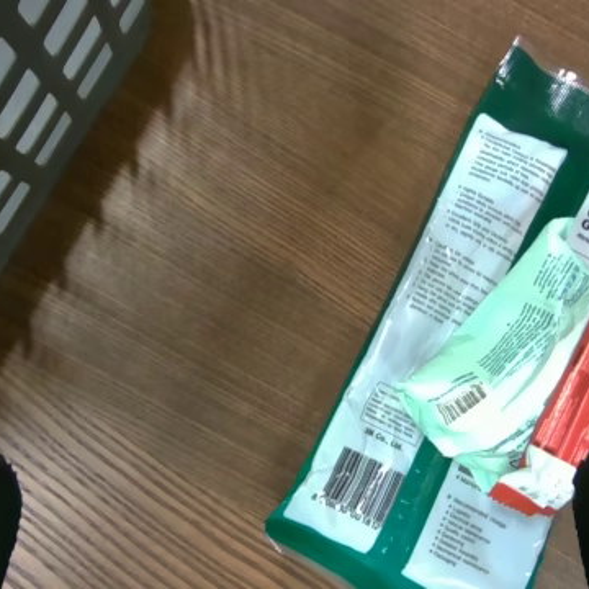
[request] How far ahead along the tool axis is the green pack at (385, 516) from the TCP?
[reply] 12.2 cm.
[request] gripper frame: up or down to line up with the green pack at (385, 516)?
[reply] Down.
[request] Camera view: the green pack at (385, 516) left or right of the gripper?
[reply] Right.
